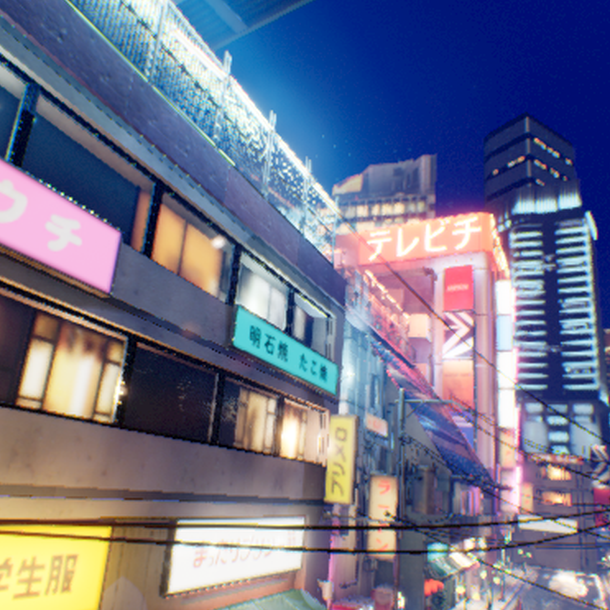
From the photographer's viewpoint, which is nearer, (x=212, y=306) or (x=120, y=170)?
(x=120, y=170)

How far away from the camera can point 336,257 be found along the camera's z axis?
55.1 meters

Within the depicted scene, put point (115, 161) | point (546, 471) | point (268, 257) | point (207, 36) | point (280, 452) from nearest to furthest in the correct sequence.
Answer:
point (115, 161)
point (268, 257)
point (280, 452)
point (207, 36)
point (546, 471)

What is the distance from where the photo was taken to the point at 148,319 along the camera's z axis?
9114 mm

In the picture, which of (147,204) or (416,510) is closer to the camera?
(147,204)

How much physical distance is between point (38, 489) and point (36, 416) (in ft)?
3.23

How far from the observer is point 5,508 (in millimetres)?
6431

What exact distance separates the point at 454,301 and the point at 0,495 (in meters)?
46.4

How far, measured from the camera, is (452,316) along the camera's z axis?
160ft

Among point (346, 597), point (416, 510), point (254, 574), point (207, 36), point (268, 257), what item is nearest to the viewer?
point (254, 574)

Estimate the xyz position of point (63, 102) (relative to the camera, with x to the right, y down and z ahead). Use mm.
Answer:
(-3689, -3047, 8032)

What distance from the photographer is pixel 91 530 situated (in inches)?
304

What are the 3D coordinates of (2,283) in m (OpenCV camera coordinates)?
(-4.03, -0.27, 6.84)

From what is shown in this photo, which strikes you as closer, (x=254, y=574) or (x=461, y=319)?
(x=254, y=574)

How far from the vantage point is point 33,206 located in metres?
7.09

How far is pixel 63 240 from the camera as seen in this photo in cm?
747

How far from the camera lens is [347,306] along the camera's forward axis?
31809 millimetres

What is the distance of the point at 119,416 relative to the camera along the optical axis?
27.7ft

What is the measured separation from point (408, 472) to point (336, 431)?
16.1ft

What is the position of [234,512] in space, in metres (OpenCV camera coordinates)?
(-1.52, 4.45, 10.92)

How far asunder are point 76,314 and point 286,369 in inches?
254

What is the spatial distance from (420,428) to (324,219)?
43.4ft

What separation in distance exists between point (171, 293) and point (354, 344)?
13055mm
